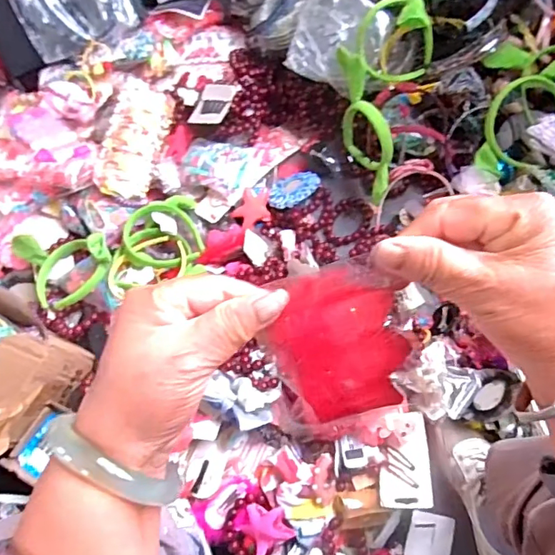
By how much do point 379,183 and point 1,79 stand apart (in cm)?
80.9

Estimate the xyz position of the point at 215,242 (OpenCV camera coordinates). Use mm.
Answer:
(-104, -57, 872)

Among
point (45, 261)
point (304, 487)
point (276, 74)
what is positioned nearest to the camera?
point (304, 487)

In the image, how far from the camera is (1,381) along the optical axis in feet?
1.956

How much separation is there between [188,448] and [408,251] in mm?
573

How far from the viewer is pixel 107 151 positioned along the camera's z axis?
88.4cm

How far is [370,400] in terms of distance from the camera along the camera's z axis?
0.279 metres

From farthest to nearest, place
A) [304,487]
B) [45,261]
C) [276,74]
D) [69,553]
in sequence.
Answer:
1. [276,74]
2. [45,261]
3. [304,487]
4. [69,553]

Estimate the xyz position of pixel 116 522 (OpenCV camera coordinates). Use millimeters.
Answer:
(-77, 118, 238)

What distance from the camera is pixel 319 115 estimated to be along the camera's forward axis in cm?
94.3

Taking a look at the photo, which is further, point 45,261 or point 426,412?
point 45,261

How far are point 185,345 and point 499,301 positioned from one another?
14.4 centimetres

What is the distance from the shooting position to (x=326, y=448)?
2.252 feet

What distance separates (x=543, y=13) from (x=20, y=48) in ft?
3.018

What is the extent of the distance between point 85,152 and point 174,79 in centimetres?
26.0

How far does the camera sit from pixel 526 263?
0.217 meters

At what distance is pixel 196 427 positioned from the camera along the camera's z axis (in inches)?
26.73

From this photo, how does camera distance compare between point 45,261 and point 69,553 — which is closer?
point 69,553

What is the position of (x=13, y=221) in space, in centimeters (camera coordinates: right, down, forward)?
(-43.2, -8.9, 86.4)

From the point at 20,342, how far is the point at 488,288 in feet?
1.831

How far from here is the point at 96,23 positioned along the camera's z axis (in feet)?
3.226

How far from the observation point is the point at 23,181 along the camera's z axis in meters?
0.869

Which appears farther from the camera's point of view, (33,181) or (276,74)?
(276,74)
